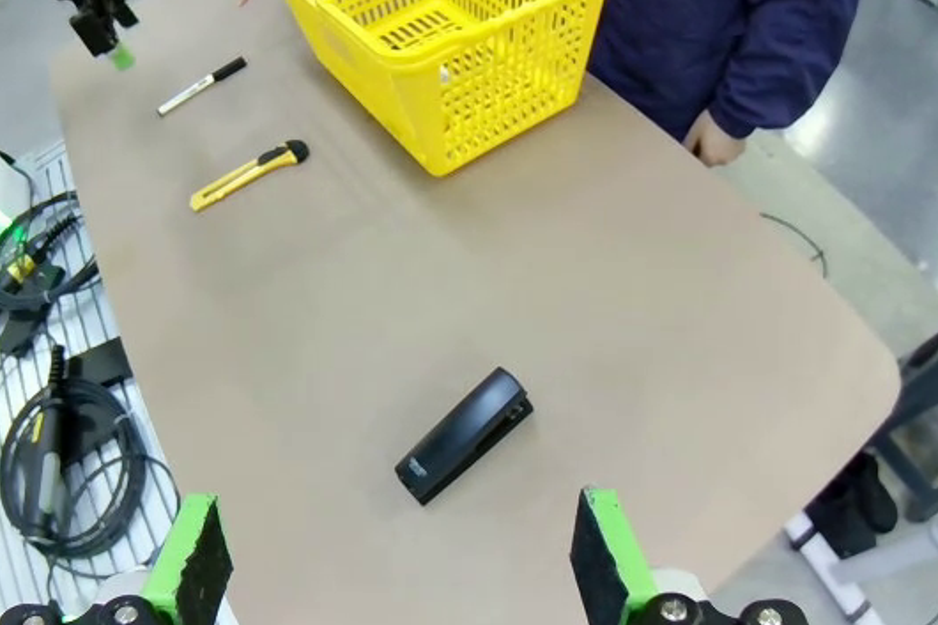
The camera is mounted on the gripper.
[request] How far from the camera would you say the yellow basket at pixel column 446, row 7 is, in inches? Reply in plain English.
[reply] In camera coordinates, the yellow basket at pixel column 446, row 7 has a depth of 31.0 inches.
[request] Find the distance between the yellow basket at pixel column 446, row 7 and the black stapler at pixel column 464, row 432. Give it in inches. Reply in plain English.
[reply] The real-world distance between the yellow basket at pixel column 446, row 7 and the black stapler at pixel column 464, row 432 is approximately 23.1 inches.
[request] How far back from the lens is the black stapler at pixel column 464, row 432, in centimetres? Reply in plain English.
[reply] Looking through the camera, the black stapler at pixel column 464, row 432 is about 45.9 centimetres away.
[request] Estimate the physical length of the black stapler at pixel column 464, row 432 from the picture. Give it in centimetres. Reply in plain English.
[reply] The estimated length of the black stapler at pixel column 464, row 432 is 11.3 centimetres.
